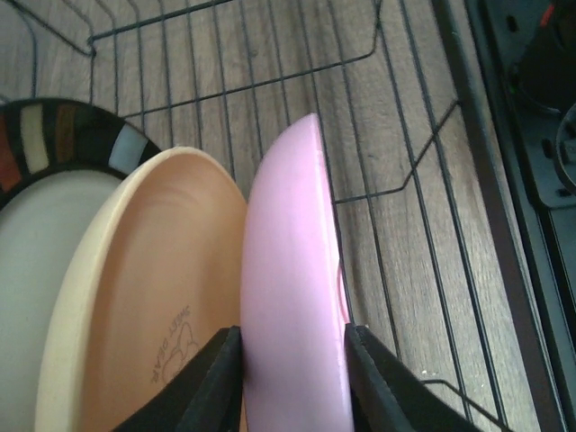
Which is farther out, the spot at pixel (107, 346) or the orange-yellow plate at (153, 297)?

The orange-yellow plate at (153, 297).

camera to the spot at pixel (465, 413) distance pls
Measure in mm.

Roughly 245 mm from the viewpoint.

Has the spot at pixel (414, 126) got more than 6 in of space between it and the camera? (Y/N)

Y

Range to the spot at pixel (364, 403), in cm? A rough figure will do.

7 cm from the camera.

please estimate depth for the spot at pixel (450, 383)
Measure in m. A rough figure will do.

Looks like 0.25 m.

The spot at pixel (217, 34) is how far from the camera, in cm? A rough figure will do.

Roughly 35 cm.

